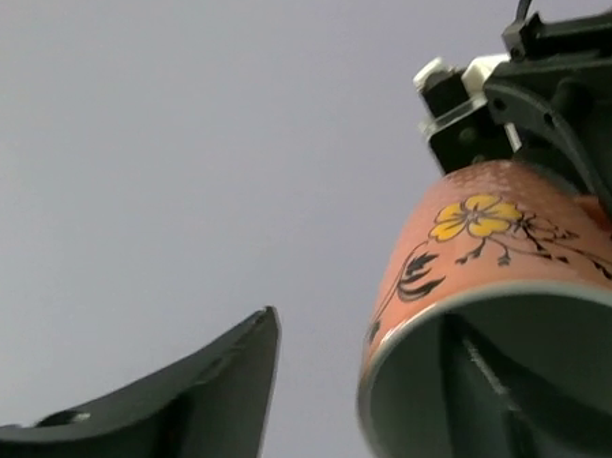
Q1. Based on this wrist cam shot, is the yellow flower left of where the TCP is now?
1. No 2. Yes
A1. 1

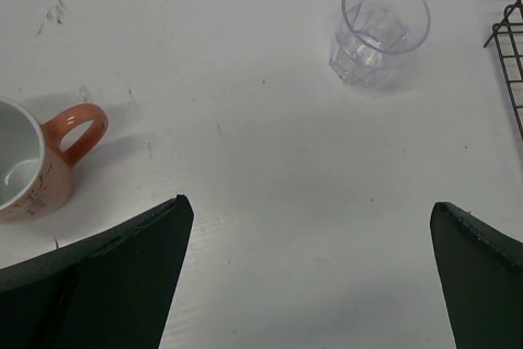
Q2. Based on this wrist cam shot, is the pinkish mug at (24, 168) left of where the TCP is now?
1. Yes 2. No
A2. 1

